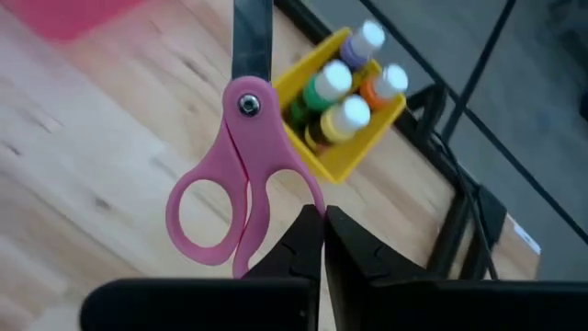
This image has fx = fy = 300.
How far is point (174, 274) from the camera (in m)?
0.261
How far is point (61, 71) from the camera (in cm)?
26.3
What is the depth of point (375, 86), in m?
0.301
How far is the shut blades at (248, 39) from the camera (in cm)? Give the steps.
Actual size: about 1.2 cm
Endpoints: (232, 39), (272, 40)
Size in pixels = sqrt((272 - 232)^2 + (40 - 39)^2) = 40 px
Depth = focal length * actual size / size in pixels = 300 * 1.2 / 40 = 9.0 cm
